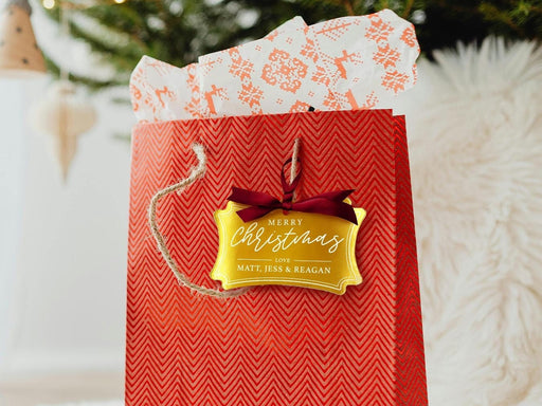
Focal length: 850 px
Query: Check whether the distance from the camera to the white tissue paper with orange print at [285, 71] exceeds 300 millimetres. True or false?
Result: true
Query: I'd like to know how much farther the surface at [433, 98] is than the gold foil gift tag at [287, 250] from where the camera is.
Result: 152 millimetres
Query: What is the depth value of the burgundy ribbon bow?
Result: 565 millimetres
